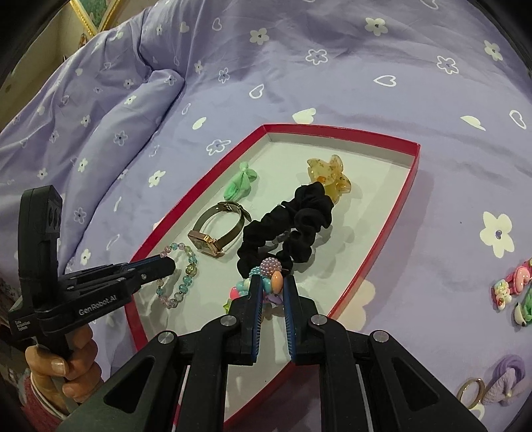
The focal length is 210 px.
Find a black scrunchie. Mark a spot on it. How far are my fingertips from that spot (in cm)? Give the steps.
Where the fingertips would meet: pixel (272, 284), depth ~ 12.9 cm
Black scrunchie: pixel (307, 212), depth ~ 14.1 cm
Ahead = object depth - fingertip depth = 14.1 - 12.9 = 1.2 cm
Right of the fingertips ~ 2.5 cm
Down from the fingertips ~ -4.8 cm
Straight-line distance = sqrt(ahead**2 + right**2 + down**2) = sqrt(1.2**2 + 2.5**2 + (-4.8)**2) = 5.5 cm
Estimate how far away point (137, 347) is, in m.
0.128
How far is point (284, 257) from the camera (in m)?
0.141
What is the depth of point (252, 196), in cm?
22.2
